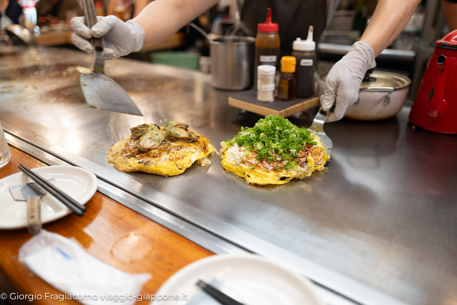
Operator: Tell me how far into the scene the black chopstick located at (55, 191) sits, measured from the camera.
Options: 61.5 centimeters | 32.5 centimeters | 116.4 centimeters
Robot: 61.5 centimeters
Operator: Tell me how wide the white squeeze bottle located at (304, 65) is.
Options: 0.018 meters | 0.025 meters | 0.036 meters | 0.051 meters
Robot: 0.051 meters
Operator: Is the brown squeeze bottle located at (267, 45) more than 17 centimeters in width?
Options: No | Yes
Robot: No
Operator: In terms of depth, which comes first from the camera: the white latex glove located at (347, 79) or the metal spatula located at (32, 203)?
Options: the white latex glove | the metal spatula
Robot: the metal spatula
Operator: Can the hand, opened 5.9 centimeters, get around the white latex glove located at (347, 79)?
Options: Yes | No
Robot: No
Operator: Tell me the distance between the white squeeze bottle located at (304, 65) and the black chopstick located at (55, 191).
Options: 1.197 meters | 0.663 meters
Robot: 0.663 meters
